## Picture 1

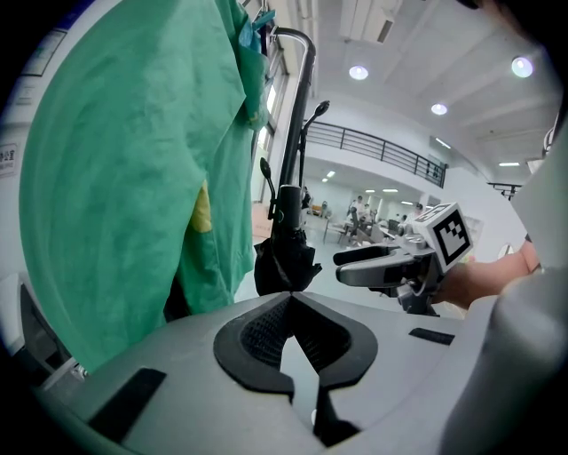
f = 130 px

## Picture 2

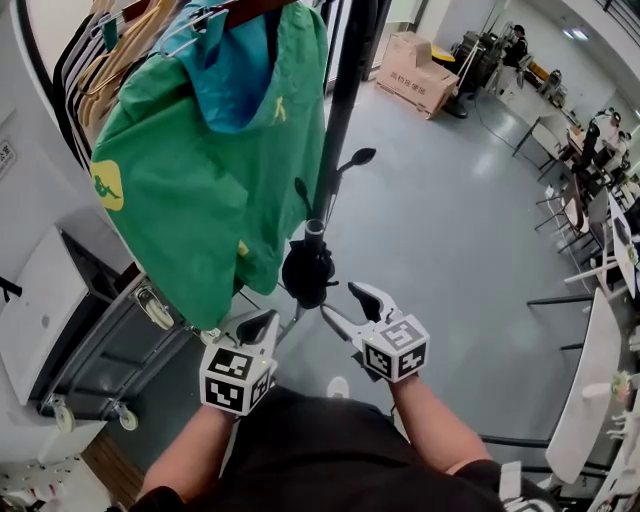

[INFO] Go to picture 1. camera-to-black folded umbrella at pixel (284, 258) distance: 0.21 m.
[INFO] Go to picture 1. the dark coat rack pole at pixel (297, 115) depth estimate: 0.20 m.
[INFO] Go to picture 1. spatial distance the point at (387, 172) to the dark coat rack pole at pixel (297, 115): 5.44 m.
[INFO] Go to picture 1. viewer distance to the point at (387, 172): 3.96 m.
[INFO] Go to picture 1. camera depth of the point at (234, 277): 0.36 m.
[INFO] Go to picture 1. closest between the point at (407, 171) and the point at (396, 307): The point at (396, 307).
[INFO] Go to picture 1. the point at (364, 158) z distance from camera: 4.00 m.
